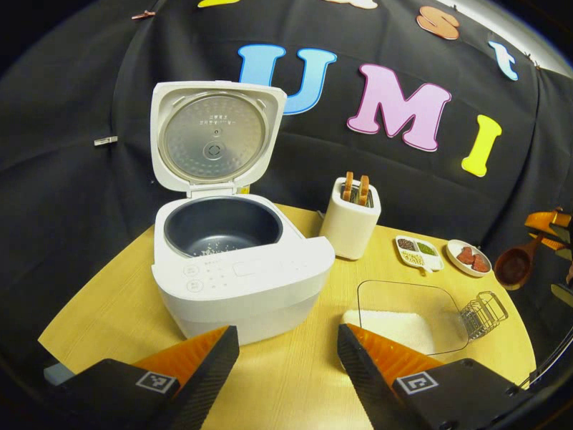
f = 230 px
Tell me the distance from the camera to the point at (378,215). approximately 0.50 meters
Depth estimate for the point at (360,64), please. approximately 0.59 meters
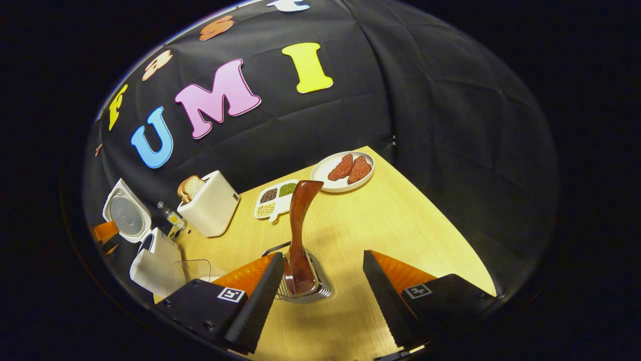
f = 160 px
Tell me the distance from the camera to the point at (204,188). approximately 0.42 meters
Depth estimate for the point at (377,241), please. approximately 0.28 meters
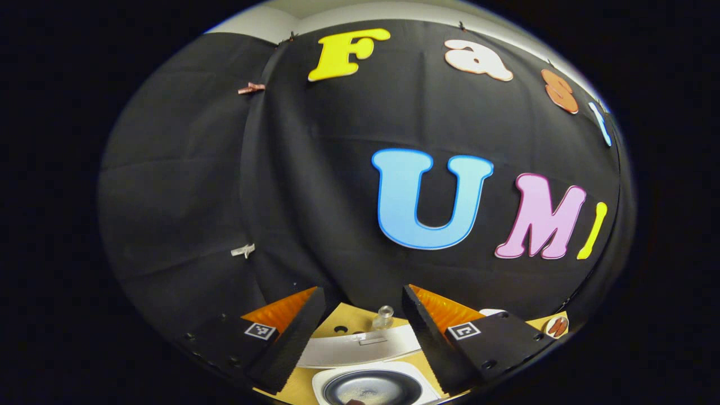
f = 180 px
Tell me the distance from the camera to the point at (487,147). approximately 0.39 meters
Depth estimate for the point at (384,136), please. approximately 0.48 meters
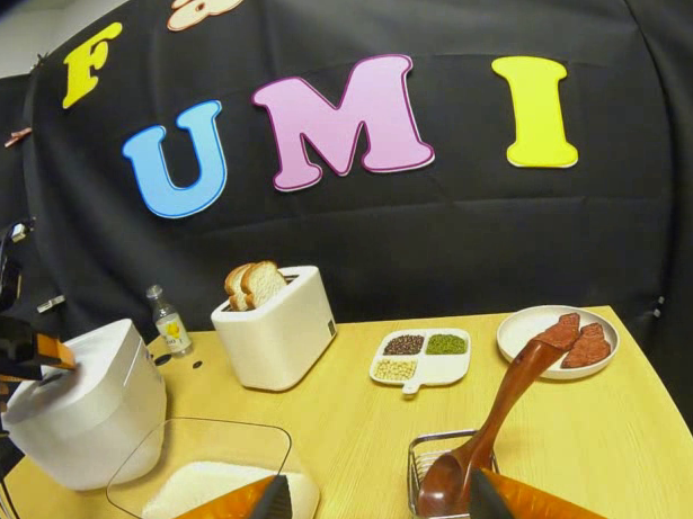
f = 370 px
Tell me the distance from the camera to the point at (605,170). approximately 0.67 meters
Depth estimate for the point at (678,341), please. approximately 0.62 meters
